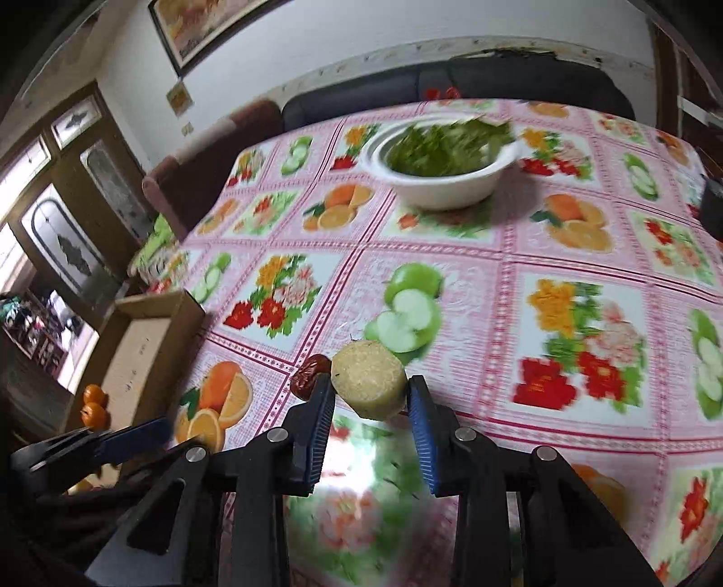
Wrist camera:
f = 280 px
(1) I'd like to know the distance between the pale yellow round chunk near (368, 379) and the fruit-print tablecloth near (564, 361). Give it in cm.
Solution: 11.8 cm
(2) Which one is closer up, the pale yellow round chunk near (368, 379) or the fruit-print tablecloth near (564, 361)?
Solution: The pale yellow round chunk
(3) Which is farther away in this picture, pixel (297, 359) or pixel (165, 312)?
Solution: Pixel (165, 312)
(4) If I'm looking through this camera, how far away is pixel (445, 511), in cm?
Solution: 10.7 cm
